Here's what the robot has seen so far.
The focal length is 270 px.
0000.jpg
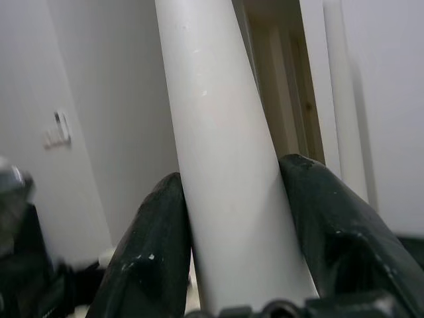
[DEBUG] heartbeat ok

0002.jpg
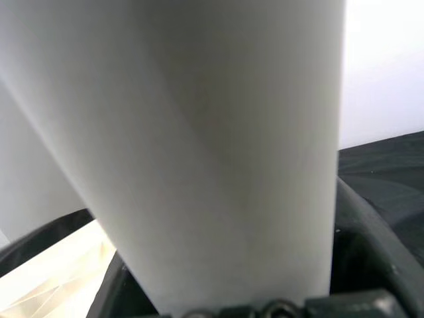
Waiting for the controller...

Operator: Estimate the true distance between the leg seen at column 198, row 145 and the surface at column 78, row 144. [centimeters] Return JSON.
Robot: {"estimate_cm": 2.3}
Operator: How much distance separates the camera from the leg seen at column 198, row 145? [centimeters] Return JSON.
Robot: {"estimate_cm": 4.8}
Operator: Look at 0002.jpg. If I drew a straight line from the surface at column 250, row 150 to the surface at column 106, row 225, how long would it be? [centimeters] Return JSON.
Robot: {"estimate_cm": 3.8}
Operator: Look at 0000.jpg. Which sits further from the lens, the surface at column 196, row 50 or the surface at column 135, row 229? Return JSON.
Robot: {"estimate": "surface at column 196, row 50"}
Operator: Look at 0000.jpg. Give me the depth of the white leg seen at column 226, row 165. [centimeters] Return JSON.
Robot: {"estimate_cm": 7.8}
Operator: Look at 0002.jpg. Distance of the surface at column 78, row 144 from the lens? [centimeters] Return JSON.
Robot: {"estimate_cm": 5.1}
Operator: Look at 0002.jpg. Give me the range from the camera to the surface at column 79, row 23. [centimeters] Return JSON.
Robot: {"estimate_cm": 4.0}
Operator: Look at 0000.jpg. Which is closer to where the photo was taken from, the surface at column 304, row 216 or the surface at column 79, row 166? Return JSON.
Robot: {"estimate": "surface at column 304, row 216"}
